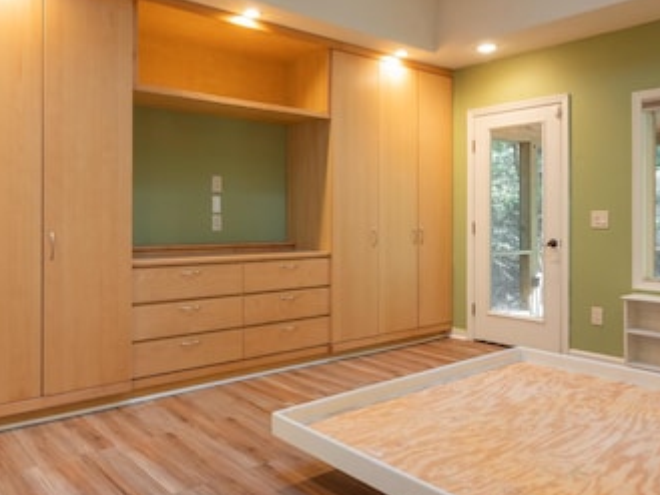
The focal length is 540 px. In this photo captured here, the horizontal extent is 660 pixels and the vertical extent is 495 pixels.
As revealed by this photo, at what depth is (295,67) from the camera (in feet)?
14.8

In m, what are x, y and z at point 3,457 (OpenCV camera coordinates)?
(-1.52, 0.97, 2.52)

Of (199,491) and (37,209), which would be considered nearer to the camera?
(199,491)

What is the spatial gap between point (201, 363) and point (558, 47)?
370 cm

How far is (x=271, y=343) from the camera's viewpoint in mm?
3939

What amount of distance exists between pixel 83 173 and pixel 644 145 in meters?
3.87

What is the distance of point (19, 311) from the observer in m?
2.80

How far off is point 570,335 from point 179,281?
10.0 ft

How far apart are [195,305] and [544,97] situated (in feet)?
10.6

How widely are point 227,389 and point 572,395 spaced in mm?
2043

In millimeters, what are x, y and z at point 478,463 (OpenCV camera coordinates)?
(541, 790, 2059)

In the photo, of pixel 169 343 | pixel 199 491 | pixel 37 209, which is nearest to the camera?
pixel 199 491

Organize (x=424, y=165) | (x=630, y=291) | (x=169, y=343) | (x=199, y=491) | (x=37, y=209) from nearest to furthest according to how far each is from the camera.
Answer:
(x=199, y=491) → (x=37, y=209) → (x=169, y=343) → (x=630, y=291) → (x=424, y=165)

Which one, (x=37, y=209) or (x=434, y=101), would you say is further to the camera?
(x=434, y=101)

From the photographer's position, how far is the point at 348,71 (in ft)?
14.0

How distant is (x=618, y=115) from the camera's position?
4076 millimetres

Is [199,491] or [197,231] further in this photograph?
[197,231]

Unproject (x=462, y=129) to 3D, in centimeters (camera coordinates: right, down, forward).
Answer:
(123, -112, 505)

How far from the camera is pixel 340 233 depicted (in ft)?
14.1

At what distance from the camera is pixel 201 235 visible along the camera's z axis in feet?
13.7

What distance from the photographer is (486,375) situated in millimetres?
3180

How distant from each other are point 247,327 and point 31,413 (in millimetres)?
1401

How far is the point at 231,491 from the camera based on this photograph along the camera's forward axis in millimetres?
2237
